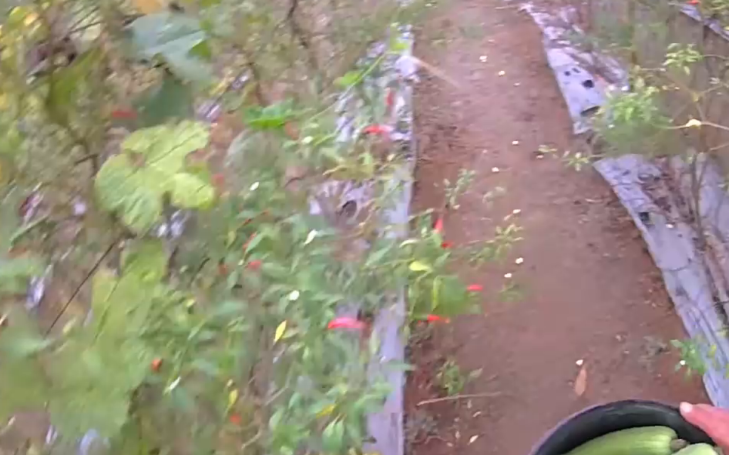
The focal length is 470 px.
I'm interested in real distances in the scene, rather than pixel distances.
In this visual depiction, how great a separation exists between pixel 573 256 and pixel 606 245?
0.15 metres

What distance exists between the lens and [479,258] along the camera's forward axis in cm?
105.9

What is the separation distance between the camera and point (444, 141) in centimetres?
258.2

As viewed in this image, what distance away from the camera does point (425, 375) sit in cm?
155.3

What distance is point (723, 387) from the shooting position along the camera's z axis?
1.11m

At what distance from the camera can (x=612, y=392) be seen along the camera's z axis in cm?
134.3

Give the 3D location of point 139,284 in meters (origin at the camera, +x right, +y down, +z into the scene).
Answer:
(-0.260, 0.054, 0.499)

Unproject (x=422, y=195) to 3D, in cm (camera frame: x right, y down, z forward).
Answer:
(27.1, -15.5, 223.5)

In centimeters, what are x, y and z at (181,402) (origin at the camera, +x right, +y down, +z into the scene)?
(-19.8, 17.5, 44.8)

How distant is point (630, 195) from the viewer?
5.932 ft

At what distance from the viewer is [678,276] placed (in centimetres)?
144.2

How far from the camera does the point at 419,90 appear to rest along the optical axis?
115.62 inches

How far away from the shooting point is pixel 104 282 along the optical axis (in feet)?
1.65

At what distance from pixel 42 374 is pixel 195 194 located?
278 mm
